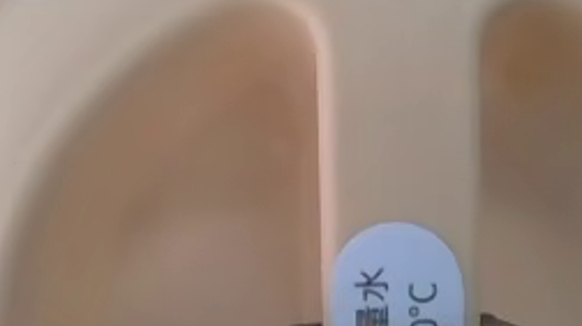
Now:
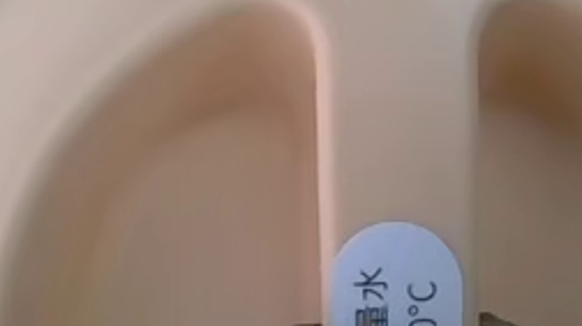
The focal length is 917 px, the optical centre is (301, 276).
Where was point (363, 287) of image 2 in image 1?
moved
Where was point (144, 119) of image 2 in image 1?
moved
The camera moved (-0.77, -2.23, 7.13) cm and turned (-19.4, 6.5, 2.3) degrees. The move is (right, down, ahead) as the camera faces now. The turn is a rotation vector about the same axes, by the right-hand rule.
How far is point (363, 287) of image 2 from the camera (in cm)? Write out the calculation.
Match in image 1: it moved, so can't triangulate
Depth ≈ 8.7 cm
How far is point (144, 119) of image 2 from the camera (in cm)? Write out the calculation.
Match in image 1: it moved, so can't triangulate
Depth ≈ 10.2 cm
